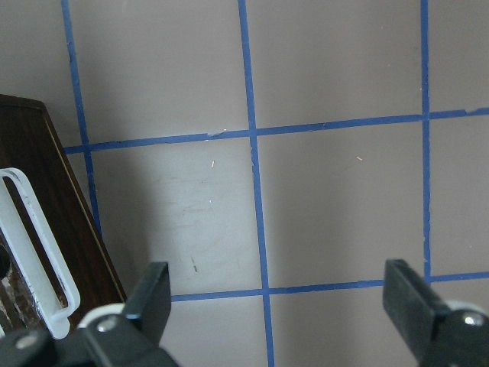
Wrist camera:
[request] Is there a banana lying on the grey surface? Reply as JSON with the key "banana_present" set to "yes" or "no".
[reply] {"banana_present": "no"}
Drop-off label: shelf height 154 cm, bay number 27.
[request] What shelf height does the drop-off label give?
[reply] 154 cm
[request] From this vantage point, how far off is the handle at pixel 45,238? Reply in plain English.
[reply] It's 13.8 in away.
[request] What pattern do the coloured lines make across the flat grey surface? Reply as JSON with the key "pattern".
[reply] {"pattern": "grid"}
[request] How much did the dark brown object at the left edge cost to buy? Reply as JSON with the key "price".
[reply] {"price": "can't tell from the photo"}
